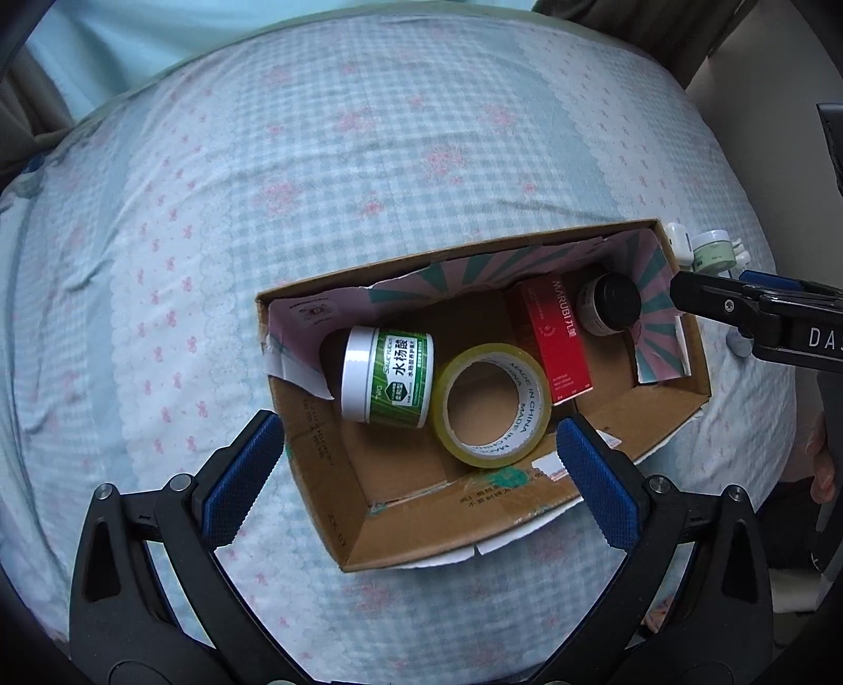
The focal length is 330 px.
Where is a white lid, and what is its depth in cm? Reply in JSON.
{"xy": [358, 350], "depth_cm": 20.2}
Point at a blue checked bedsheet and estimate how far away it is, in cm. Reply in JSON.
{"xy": [323, 146], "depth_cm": 29.9}
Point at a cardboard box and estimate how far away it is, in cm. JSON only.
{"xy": [384, 493], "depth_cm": 24.5}
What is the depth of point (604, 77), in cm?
37.5
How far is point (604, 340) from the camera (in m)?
0.294
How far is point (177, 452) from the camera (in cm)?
23.0
